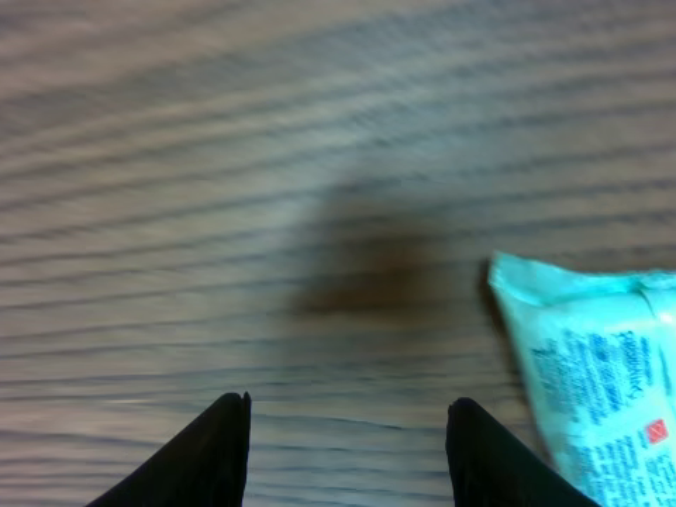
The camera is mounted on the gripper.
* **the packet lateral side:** right
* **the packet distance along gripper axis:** 0.025 meters
